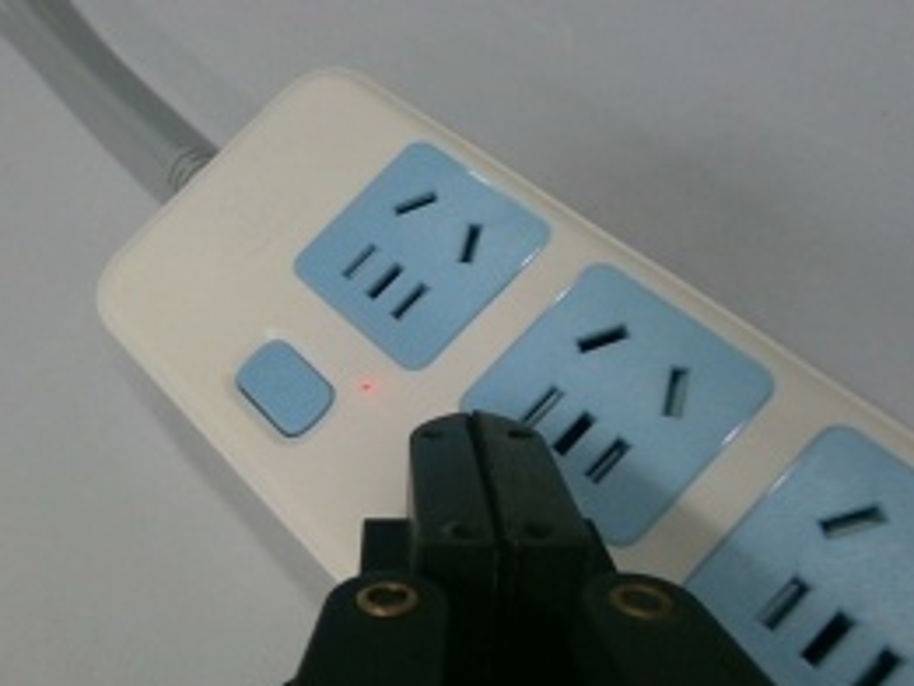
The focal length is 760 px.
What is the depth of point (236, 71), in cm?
19.8
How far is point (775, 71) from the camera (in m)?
0.155
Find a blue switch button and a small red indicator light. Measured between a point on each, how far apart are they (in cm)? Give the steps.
Blue switch button: pixel (285, 386), depth ≈ 12.9 cm
Small red indicator light: pixel (369, 383), depth ≈ 12.4 cm
Difference in the image plane ≈ 1.4 cm
Depth difference = 12.9 - 12.4 = 0.5 cm
Distance = sqrt(difference in the image plane^2 + depth difference^2) = sqrt(1.4^2 + 0.5^2) = 1.5 cm
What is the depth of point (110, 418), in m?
0.172
